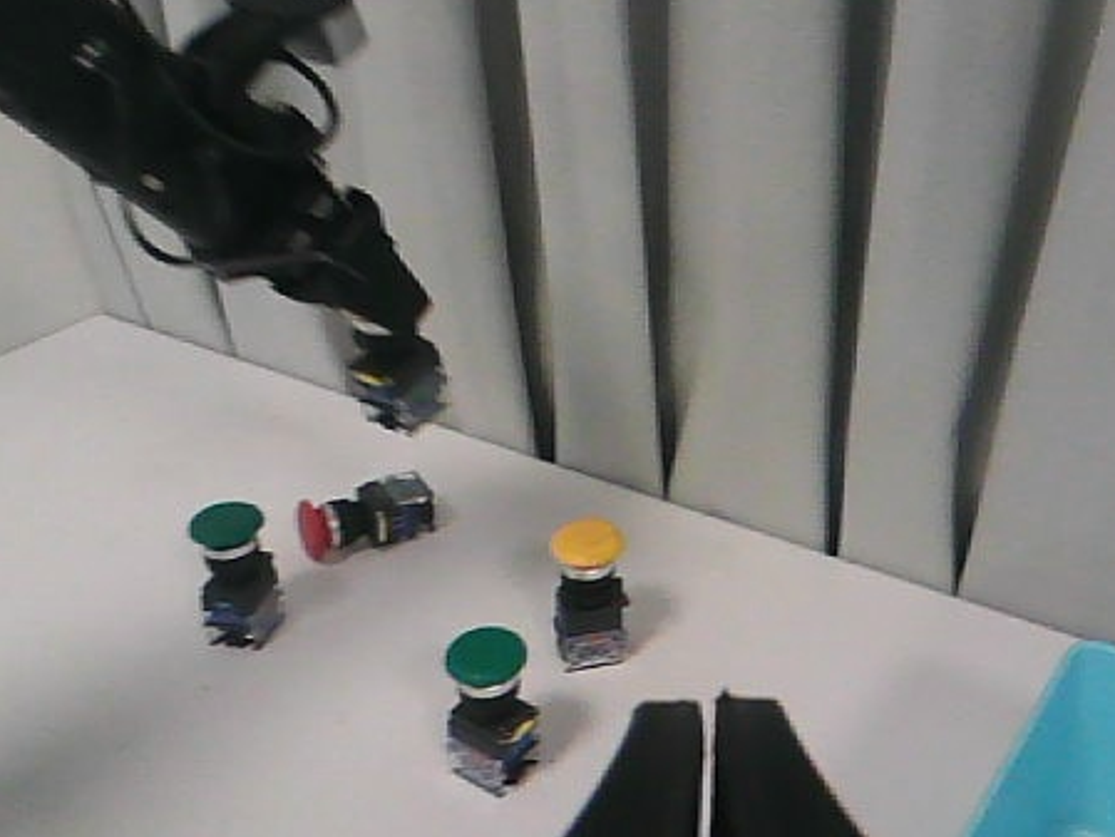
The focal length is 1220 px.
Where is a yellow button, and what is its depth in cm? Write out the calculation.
Position in the image: (587, 545)
Endpoints: (552, 542), (624, 542)
Size in the image = 624 - 552 = 72 px
True size ~ 3.8 cm
Depth = focal length * true size / size in the image = 1220 * 3.8 / 72 = 64.4 cm
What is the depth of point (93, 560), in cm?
74.7
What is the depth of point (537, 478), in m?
0.83
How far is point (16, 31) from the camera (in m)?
0.40
